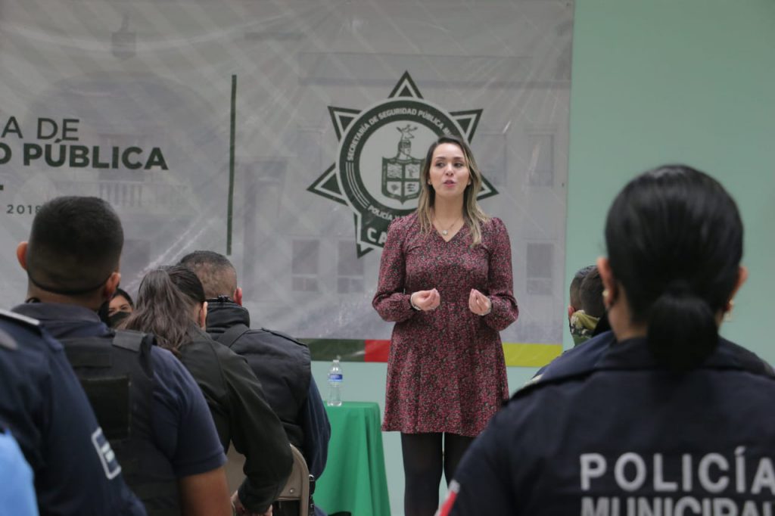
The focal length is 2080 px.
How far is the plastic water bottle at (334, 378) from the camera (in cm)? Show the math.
Edges: (337, 356), (335, 406)
Real size: about 17.7 cm
Apparent size = sqrt((337 - 335)^2 + (406 - 356)^2) = 50 px
Depth = focal length * real size / apparent size = 2080 * 17.7 / 50 = 736.3 cm
